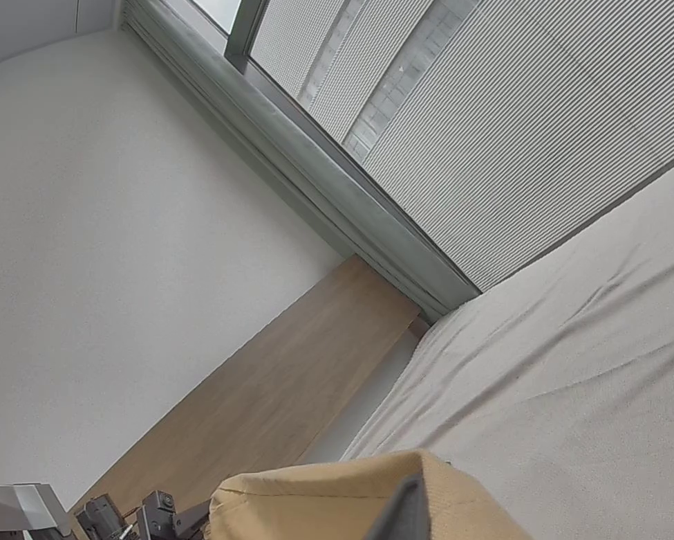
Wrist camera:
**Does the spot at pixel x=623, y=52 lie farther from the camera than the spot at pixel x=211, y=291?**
no

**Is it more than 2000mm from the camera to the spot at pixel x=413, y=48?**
no

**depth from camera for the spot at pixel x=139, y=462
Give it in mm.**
roughly 922mm

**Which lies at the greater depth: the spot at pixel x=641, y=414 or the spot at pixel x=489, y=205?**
the spot at pixel x=489, y=205

